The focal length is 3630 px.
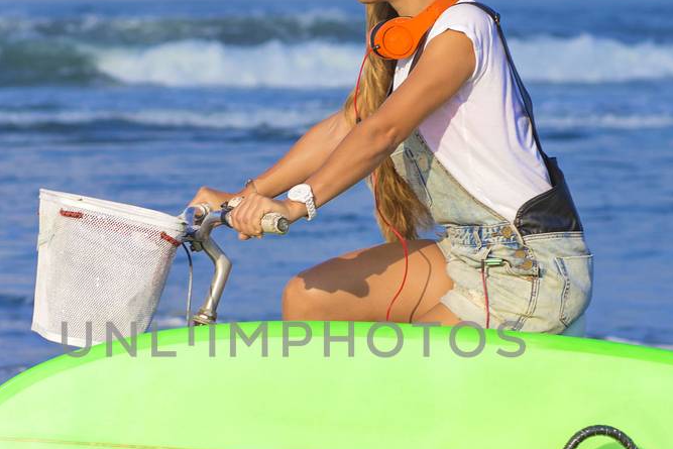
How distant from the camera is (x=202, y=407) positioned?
7641 millimetres

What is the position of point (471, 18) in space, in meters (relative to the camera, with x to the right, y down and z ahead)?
(0.28, -0.43, 7.52)

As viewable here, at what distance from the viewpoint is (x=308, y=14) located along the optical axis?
224 ft

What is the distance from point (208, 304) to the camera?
304 inches

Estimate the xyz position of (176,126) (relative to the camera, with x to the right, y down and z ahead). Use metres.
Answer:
(-2.04, -1.25, 46.22)

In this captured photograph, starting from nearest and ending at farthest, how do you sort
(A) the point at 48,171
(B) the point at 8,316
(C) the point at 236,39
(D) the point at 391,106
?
(D) the point at 391,106, (B) the point at 8,316, (A) the point at 48,171, (C) the point at 236,39

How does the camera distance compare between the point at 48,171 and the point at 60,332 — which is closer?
the point at 60,332

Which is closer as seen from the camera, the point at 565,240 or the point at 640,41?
the point at 565,240

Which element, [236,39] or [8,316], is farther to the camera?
[236,39]

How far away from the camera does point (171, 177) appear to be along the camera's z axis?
34074mm

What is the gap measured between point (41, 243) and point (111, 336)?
36cm

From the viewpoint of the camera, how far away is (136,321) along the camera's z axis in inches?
296

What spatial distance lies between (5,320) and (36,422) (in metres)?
12.8

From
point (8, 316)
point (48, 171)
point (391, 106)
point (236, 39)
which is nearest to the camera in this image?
point (391, 106)

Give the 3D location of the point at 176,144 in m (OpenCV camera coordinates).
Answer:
(-1.82, -0.90, 41.15)

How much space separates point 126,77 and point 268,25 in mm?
5843

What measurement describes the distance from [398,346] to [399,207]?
52cm

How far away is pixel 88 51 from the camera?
61.4 m

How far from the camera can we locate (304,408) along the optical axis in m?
7.64

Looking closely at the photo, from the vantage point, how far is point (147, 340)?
7656 millimetres

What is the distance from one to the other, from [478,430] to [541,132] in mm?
38149

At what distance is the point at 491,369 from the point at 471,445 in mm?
166

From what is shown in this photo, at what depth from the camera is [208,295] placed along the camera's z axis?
7.48m
